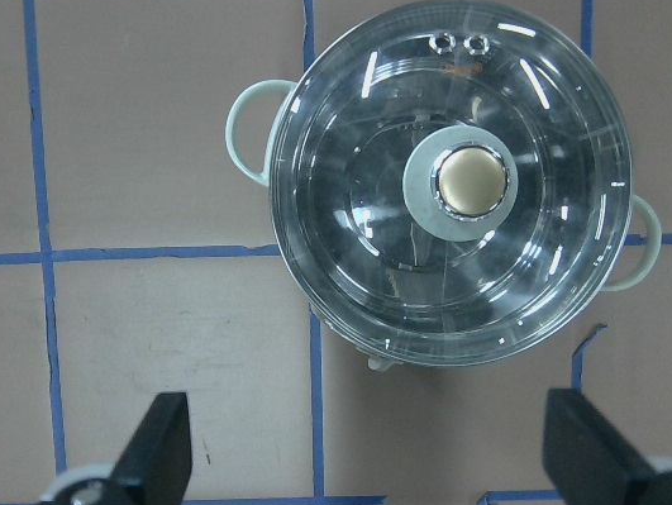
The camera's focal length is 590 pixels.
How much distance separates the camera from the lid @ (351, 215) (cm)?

It's 45.9 centimetres away.

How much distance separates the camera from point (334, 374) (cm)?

It's 53.7 centimetres away.

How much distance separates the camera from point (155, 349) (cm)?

It's 53.1 centimetres away.

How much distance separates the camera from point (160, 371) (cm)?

It's 53.3 centimetres away.

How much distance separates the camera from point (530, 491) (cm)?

It's 55.2 centimetres away.

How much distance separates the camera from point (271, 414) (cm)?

It's 53.9 centimetres away.

